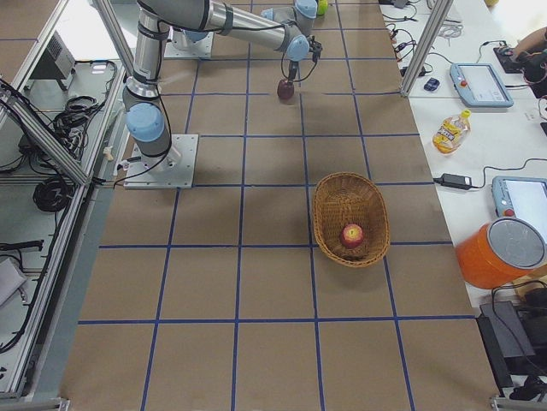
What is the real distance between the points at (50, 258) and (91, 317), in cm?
103.2
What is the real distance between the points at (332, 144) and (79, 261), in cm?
164.2
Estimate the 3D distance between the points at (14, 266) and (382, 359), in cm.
184.8
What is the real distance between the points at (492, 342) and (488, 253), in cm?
25.5
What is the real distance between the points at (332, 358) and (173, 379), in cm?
44.6
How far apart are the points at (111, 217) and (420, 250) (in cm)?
107.0
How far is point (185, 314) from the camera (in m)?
0.955
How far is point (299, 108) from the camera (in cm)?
138.2
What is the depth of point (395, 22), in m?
1.820
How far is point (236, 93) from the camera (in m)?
1.424
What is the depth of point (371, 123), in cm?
132.9
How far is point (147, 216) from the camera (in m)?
1.121
